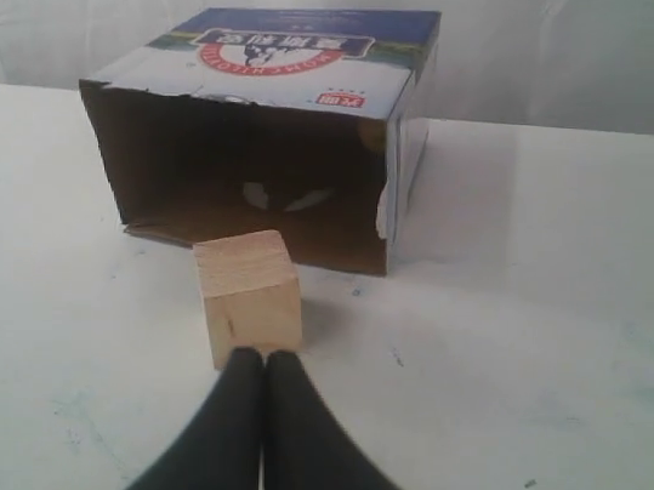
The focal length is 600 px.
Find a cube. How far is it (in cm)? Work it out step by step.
Location: (248, 277)
Edges: (204, 306), (299, 289)
Size in pixels = sqrt((299 - 204)^2 + (306 - 289)^2) = 97 px
True size: about 5.8 cm
Depth = focal length * true size / size in pixels = 600 * 5.8 / 97 = 35.9 cm
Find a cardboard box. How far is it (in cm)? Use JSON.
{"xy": [254, 119], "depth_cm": 41.4}
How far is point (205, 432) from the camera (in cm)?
8.5
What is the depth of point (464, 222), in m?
0.501
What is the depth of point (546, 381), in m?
0.361
